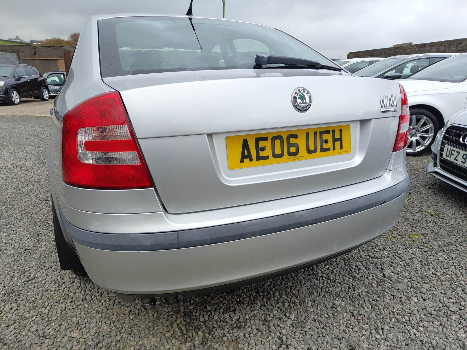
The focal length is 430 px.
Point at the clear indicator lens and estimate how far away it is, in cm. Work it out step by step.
Position in the image: (108, 143)
Endpoints: (76, 141), (136, 150)
Size in pixels = sqrt((136 - 76)^2 + (150 - 141)^2) = 61 px
Physical size: about 22.4 cm
Distance = focal length * physical size / size in pixels = 430 * 22.4 / 61 = 157.9 cm
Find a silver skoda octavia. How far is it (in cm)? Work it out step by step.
Position in the image: (215, 154)
Endpoints: (47, 160), (403, 154)
Size in pixels = sqrt((403 - 47)^2 + (160 - 154)^2) = 356 px
Physical size: about 144.7 cm
Distance = focal length * physical size / size in pixels = 430 * 144.7 / 356 = 174.8 cm
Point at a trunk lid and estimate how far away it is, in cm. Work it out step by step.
Position in the image: (249, 109)
Endpoints: (137, 134), (396, 129)
Size in pixels = sqrt((396 - 137)^2 + (134 - 129)^2) = 259 px
Physical size: about 103.3 cm
Distance = focal length * physical size / size in pixels = 430 * 103.3 / 259 = 171.5 cm
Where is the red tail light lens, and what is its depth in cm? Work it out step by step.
Position in the image: (101, 146)
Endpoints: (84, 100), (117, 188)
Size in pixels = sqrt((117 - 84)^2 + (188 - 100)^2) = 94 px
Physical size: about 35.2 cm
Distance = focal length * physical size / size in pixels = 430 * 35.2 / 94 = 161.0 cm
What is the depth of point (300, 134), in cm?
182.2
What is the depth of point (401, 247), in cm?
287.2
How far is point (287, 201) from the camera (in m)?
1.838
